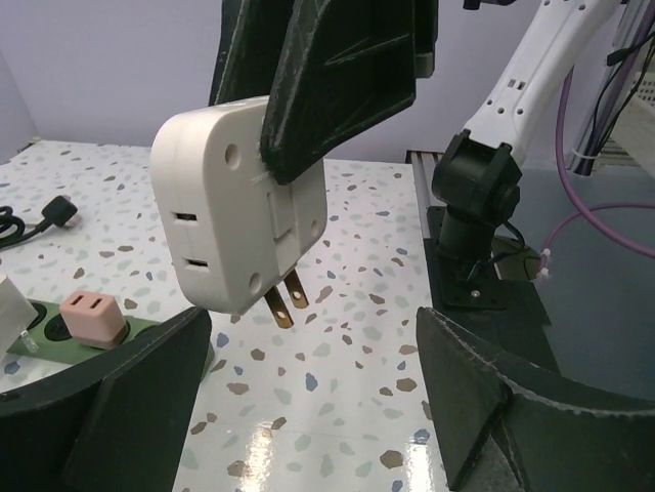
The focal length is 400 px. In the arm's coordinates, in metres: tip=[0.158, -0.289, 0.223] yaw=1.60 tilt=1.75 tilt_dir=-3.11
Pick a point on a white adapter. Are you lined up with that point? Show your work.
White adapter: at (239, 230)
Spot straight below the gripper: (312, 315)
Gap right in the picture: about -0.016 m
Gap up in the picture: about -0.017 m, after correcting for the viewing angle (in raw pixels, the point is above the landing spot)
Picture right, in the arm's axes = (cos(yaw), sin(yaw)) = (cos(1.60), sin(1.60)) = (-0.029, 1.000)
Picture up, in the arm's axes = (-sin(yaw), cos(yaw)) = (-1.000, -0.029)
Move = gap right * picture right + gap up * picture up = -0.016 * (-0.029, 1.000) + (-0.017) * (-1.000, -0.029) = (0.017, -0.016) m
Target = tip + move = (0.158, -0.289) + (0.017, -0.016) = (0.175, -0.305) m
Length of the move = sqrt(0.017^2 + (-0.016)^2) = 0.023 m
Lined up (within 0.02 m)? 0.023 >= 0.02, so no
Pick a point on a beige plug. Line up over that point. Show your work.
Beige plug: at (92, 315)
Spot straight below the gripper: (312, 315)
Gap right in the picture: about -0.187 m
Gap up in the picture: about 0.124 m
Picture right, in the arm's axes = (cos(yaw), sin(yaw)) = (cos(1.60), sin(1.60)) = (-0.029, 1.000)
Picture up, in the arm's axes = (-sin(yaw), cos(yaw)) = (-1.000, -0.029)
Move = gap right * picture right + gap up * picture up = -0.187 * (-0.029, 1.000) + 0.124 * (-1.000, -0.029) = (-0.119, -0.191) m
Target = tip + move = (0.158, -0.289) + (-0.119, -0.191) = (0.039, -0.480) m
Length of the move = sqrt((-0.119)^2 + (-0.191)^2) = 0.225 m
Lined up to begin with (within 0.02 m)? 0.225 >= 0.02, so no
